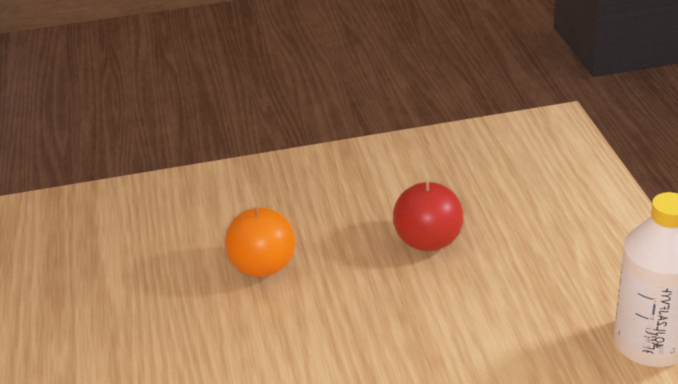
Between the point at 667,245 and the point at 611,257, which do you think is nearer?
the point at 667,245

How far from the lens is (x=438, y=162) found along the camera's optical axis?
1223mm

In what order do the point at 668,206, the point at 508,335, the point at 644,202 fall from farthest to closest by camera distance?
the point at 644,202 → the point at 508,335 → the point at 668,206

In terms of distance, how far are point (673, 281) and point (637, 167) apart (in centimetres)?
175.5

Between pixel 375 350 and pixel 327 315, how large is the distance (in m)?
0.065

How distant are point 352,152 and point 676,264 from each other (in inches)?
17.59

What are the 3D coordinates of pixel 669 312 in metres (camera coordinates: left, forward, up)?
(-0.272, 0.920, -0.099)

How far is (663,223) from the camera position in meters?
0.892

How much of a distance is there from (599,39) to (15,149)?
1510 mm

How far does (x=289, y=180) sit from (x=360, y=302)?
0.215 m

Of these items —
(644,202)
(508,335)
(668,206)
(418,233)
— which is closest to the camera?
(668,206)

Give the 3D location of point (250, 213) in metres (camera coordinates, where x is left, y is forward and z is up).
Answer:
(0.084, 1.067, -0.020)

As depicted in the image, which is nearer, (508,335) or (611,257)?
(508,335)

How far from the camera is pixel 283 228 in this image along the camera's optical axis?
1.059 meters

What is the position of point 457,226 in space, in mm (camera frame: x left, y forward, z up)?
(-114, 1074, -33)

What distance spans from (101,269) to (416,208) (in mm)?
319

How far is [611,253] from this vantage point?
108.2 centimetres

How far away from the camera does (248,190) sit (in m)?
1.203

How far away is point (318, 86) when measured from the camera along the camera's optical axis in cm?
298.5

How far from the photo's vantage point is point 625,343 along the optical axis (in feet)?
3.158

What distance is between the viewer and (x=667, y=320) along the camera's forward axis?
3.035ft

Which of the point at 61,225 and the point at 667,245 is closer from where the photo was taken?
the point at 667,245

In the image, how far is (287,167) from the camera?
1232 mm
